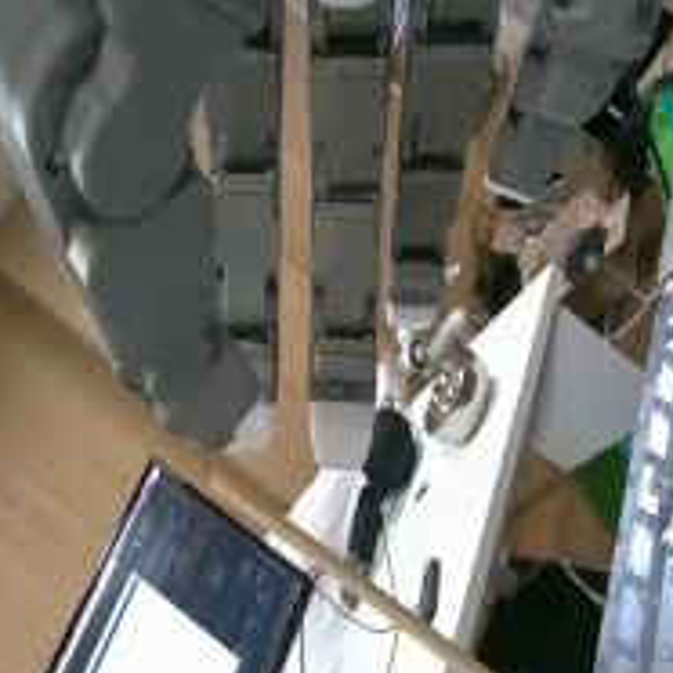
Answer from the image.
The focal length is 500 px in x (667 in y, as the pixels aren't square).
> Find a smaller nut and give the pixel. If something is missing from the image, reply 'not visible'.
not visible
> Point to the monitor. If something is missing from the image, reply 'not visible'.
[182, 616]
> From the camera, how far is the spot at pixel [34, 519] (cm)?
229.2 centimetres.
